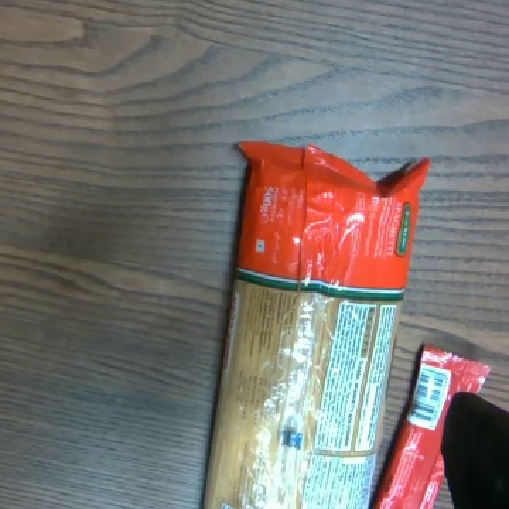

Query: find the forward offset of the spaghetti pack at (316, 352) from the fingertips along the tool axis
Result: 102 millimeters
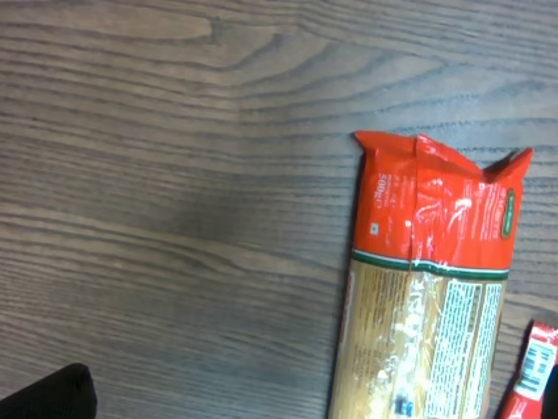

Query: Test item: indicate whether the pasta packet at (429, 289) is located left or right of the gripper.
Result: Right
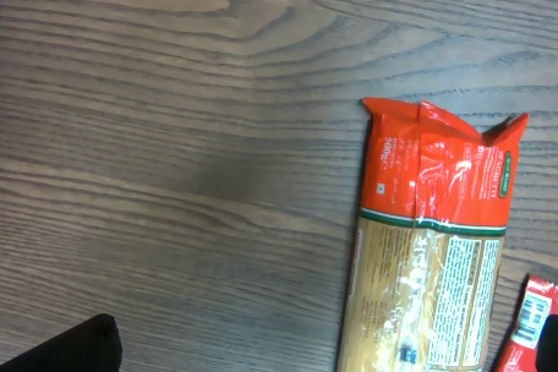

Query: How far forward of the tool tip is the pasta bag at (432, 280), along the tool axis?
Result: 102 millimeters
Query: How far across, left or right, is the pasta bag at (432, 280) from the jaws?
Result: Right: 59 millimeters
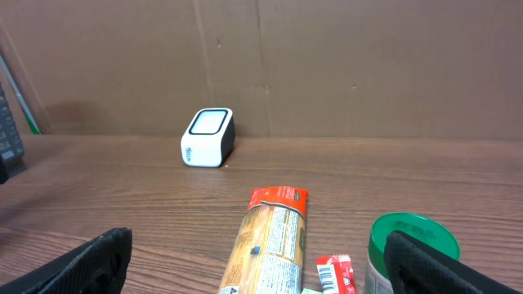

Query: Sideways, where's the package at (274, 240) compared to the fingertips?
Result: Right: 16 millimeters
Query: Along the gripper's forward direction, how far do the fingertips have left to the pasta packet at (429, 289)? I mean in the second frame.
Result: 107 millimeters
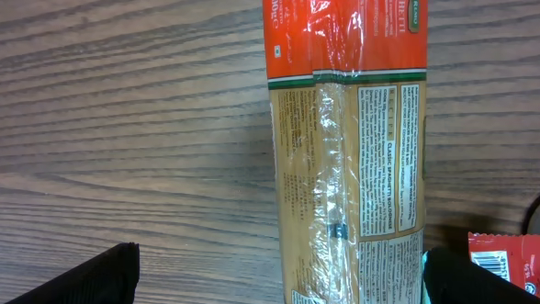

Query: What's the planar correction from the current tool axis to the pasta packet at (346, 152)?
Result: Right: 30 millimeters / up: 11 millimeters
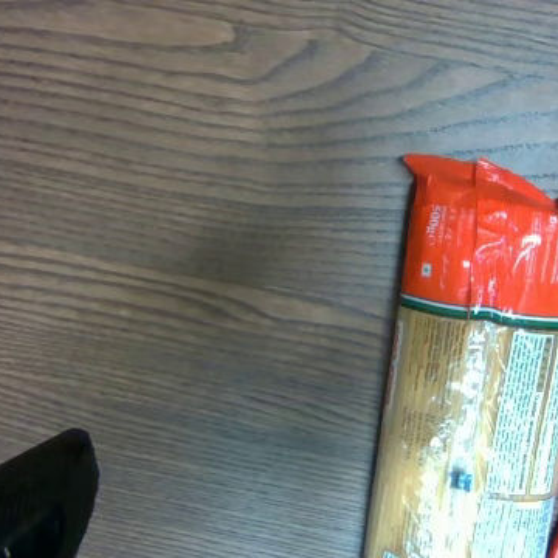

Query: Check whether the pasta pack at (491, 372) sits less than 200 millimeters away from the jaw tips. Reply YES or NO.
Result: YES
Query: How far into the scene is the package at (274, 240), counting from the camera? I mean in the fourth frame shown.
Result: 296 millimeters
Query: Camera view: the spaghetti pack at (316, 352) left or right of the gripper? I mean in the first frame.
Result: Right
